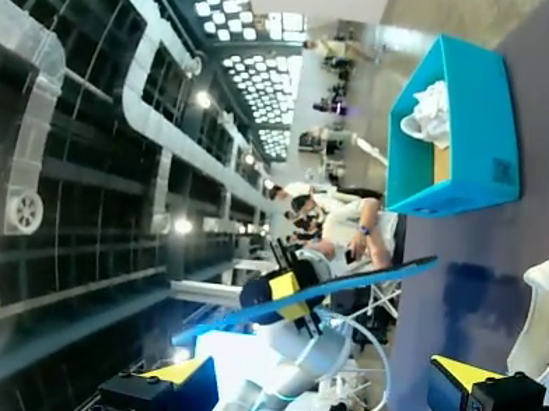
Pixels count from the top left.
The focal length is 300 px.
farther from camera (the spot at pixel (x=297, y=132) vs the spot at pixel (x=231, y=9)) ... The spot at pixel (x=297, y=132)
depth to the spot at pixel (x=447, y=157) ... 0.6 meters
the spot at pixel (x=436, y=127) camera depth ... 0.6 meters
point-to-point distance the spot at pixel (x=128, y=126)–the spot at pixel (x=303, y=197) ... 4.2 meters
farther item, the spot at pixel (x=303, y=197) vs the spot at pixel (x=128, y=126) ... The spot at pixel (x=128, y=126)
